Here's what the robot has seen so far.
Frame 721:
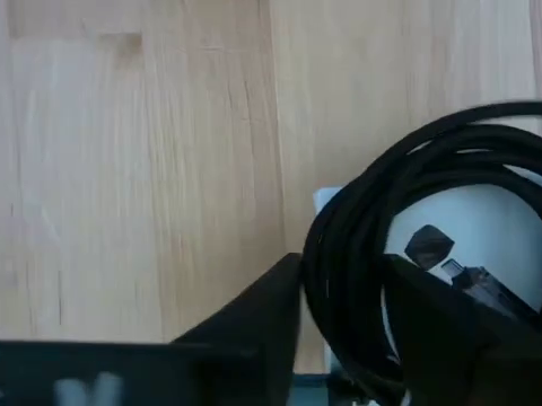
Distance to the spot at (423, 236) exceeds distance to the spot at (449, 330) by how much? Roughly 1.9in
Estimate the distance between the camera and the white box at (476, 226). Roughly 4.3in
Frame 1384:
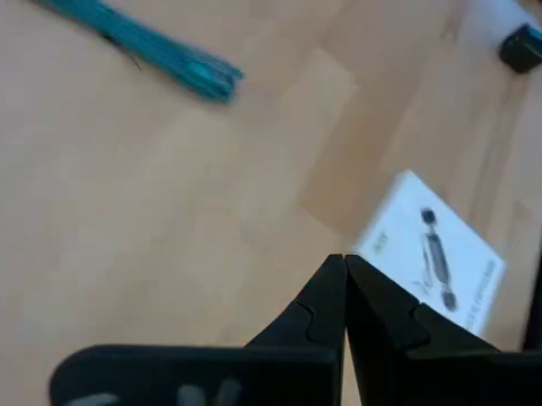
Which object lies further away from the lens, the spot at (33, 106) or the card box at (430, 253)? The card box at (430, 253)
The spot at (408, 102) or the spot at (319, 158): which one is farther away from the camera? The spot at (408, 102)
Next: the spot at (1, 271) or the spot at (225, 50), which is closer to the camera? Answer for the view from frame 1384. The spot at (1, 271)
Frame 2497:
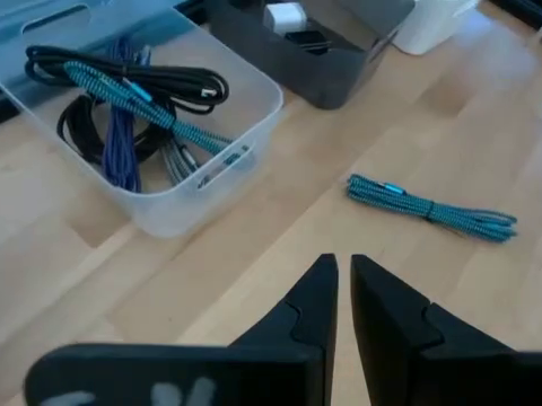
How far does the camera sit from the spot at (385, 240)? Roughly 12.6in
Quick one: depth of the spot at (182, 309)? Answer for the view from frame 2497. Roughly 10.6in
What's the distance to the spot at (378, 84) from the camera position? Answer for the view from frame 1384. Roughly 12.3in
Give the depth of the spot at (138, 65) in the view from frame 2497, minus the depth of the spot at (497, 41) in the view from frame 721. 6.9in
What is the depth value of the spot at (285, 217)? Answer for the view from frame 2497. Roughly 12.5in
